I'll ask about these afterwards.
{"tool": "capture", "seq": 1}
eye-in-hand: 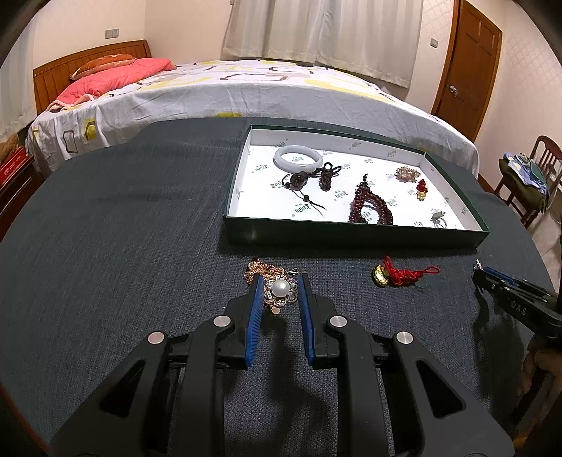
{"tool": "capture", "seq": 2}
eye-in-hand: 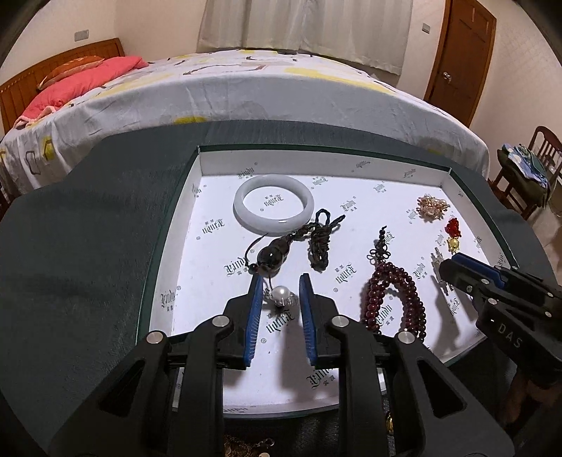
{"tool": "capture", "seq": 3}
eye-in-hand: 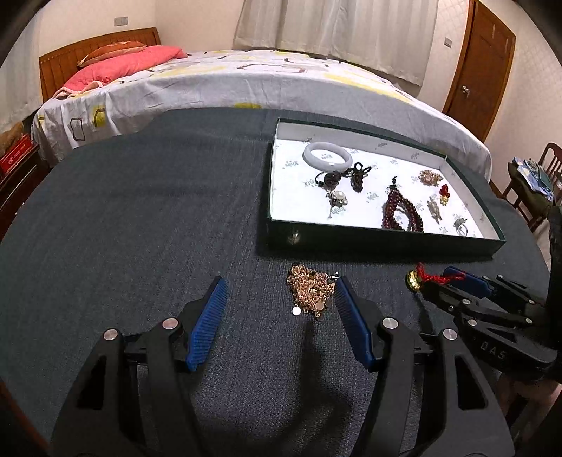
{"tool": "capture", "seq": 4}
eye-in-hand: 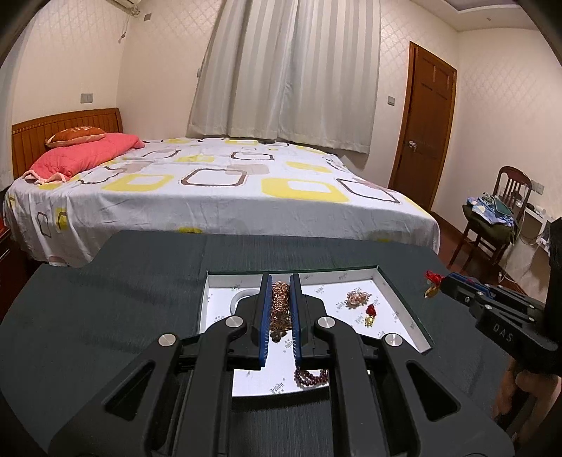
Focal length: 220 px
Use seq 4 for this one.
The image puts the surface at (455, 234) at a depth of seventy-nine inches.
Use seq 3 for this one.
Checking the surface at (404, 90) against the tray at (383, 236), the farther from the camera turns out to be the surface at (404, 90).
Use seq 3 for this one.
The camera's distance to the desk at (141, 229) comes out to seven inches.
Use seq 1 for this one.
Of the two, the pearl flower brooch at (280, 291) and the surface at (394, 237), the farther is the surface at (394, 237).
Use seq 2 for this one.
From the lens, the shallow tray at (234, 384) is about four inches away.
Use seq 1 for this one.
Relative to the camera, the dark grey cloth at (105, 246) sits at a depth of seven inches.
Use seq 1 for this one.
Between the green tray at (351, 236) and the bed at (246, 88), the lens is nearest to the green tray.
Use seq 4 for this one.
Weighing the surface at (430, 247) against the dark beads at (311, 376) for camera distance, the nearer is the dark beads at (311, 376).
